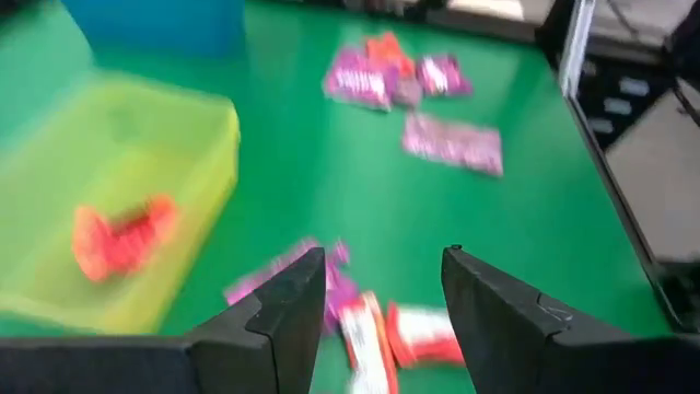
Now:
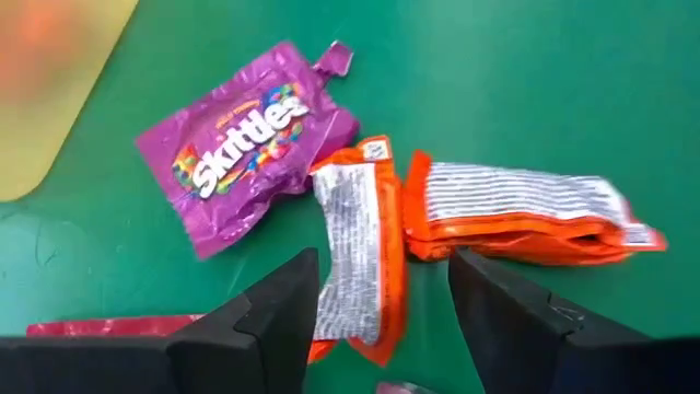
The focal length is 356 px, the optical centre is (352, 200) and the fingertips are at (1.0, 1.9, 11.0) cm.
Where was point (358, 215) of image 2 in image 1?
[366, 338]
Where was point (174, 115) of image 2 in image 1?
[246, 277]
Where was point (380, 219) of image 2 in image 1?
[377, 341]
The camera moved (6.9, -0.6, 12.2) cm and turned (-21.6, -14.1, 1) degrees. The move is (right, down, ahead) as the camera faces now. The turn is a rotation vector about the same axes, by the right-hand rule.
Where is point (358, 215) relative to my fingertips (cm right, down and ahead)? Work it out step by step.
Same point in image 1: (366, 338)
Lens distortion: small
Without the rotation = (366, 338) rotated by (21.6, 14.1, -1) degrees = (455, 198)
Disparity in x = 455 - 358 = 97 px
Pixels from centre = 455 - 352 = 103 px
Depth = (focal length × move right - pixels from centre × move ahead) / disparity = (356 × 6.9 - 103 × 12.2) / 97 = (2456.4 - 1256.6) / 97 = 1199.8 / 97 = 12.4 cm
Right of the camera = (x - centre x) × depth / focal length = (358 - 352) × 12.4 / 356 = 0.2 cm
Down from the camera = (y - centre y) × depth / focal length = (215 - 200) × 12.4 / 356 = 0.5 cm
From the fingertips = (right, down, depth) - fingertips = (0.2, 0.5, 12.4) - (1.0, 1.9, 11.0) = (-0.8, -1.4, 1.4) cm
Between the fingers? no
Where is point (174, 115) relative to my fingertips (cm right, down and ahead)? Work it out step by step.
Same point in image 1: (246, 277)
Lens distortion: small
Without the rotation = (246, 277) rotated by (21.6, 14.1, -1) degrees = (338, 141)
Disparity in x = 338 - 174 = 164 px
Pixels from centre = 338 - 352 = -14 px
Depth = (focal length × move right - pixels from centre × move ahead) / disparity = (356 × 6.9 - (-14) × 12.2) / 164 = (2456.4 - (-170.8)) / 164 = 2627.2 / 164 = 16.0 cm
Right of the camera = (x - centre x) × depth / focal length = (174 - 352) × 16.0 / 356 = -8.0 cm
Down from the camera = (y - centre y) × depth / focal length = (115 - 200) × 16.0 / 356 = -3.8 cm
From the fingertips = (right, down, depth) - fingertips = (-8.0, -3.8, 16.0) - (1.0, 1.9, 11.0) = (-9.0, -5.7, 5.0) cm
Between the fingers? no
